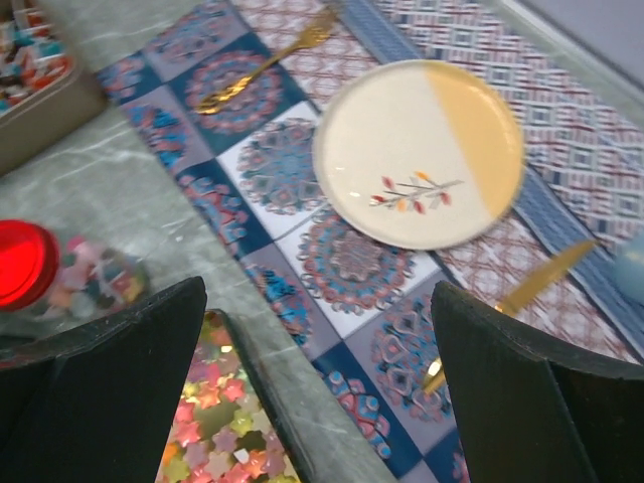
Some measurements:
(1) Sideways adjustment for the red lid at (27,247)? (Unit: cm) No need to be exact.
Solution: 20 left
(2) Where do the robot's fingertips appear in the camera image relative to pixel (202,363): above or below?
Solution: above
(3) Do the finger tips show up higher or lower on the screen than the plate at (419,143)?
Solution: lower
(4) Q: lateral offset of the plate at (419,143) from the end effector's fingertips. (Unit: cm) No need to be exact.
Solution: 9 right
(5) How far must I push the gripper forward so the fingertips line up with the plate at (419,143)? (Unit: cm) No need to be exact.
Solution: 26
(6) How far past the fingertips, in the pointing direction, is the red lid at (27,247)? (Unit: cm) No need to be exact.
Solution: 9
